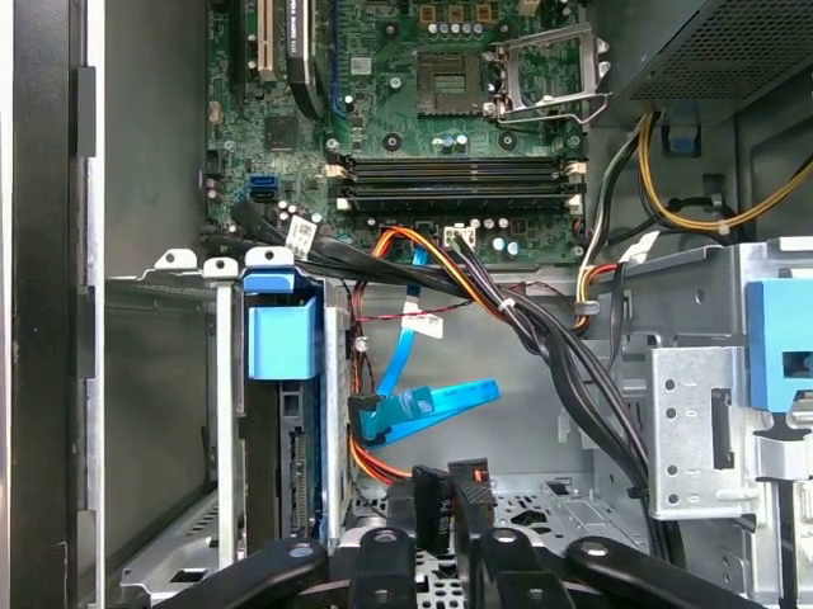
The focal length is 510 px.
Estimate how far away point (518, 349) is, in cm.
34.0
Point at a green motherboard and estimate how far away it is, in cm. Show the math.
Location: (402, 149)
Edge pixels: (208, 132), (582, 132)
Span in the image = 582 − 208 = 374 px
Actual span ≈ 24.2 cm
Depth = focal length × actual span ÷ span in the image = 510 × 24.2 ÷ 374 = 33.0 cm
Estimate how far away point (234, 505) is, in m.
0.183
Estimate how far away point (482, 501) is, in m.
0.135
